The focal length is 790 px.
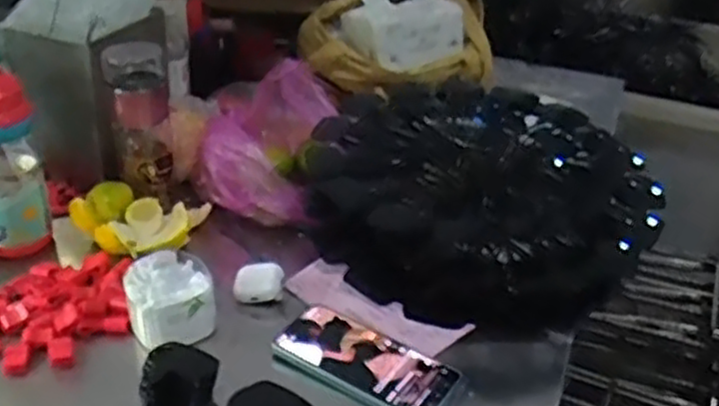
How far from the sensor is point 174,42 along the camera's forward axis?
1.018 metres

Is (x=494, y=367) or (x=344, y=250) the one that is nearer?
(x=494, y=367)

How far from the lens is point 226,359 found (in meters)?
0.761

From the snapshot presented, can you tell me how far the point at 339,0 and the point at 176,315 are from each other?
631 millimetres

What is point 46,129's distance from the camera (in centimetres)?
93.3

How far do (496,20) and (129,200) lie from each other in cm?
114.5

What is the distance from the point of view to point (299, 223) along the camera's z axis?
909 mm

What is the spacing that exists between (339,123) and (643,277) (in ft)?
2.218

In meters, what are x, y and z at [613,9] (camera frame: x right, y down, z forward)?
(0.529, -0.402, 1.657)

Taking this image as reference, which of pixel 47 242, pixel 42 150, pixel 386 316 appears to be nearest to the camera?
pixel 386 316

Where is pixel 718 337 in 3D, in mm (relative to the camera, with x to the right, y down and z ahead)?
(569, 213, 1269)

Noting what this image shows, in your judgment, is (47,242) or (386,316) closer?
(386,316)

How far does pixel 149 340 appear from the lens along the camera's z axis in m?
0.708

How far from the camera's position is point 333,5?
116.8cm

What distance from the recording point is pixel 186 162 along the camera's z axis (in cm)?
94.1

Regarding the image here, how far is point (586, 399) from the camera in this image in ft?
4.185

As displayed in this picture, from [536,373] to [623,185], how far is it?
0.880 ft

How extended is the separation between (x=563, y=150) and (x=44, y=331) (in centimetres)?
60.6

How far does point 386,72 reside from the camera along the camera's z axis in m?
1.065

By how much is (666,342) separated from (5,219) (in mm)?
1021

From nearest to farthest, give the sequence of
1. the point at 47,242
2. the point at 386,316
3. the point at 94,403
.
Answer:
the point at 94,403
the point at 386,316
the point at 47,242

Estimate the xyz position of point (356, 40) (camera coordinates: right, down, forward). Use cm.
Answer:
(-0.5, -23.1, 111.9)

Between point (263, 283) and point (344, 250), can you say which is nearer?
point (263, 283)
